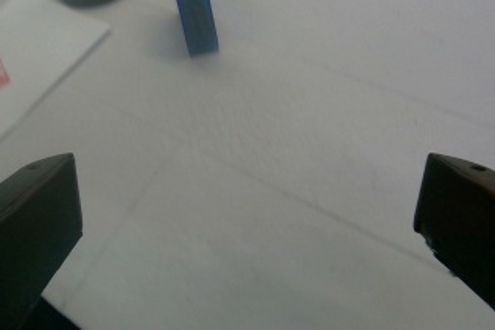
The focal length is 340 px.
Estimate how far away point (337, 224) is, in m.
0.172
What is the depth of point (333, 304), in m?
0.155
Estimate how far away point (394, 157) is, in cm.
18.6
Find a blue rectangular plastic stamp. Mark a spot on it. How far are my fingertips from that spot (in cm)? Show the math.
Where the fingertips would meet: pixel (242, 164), depth ≈ 11.2 cm
Blue rectangular plastic stamp: pixel (195, 11), depth ≈ 20.8 cm
Ahead = object depth − fingertip depth = 20.8 − 11.2 = 9.6 cm
Right of the fingertips ≈ -2.1 cm
Down from the fingertips ≈ -8.8 cm
Straight-line distance = √(ahead² + right² + down²) = √(9.6² + (-2.1)² + (-8.8)²) = 13.2 cm
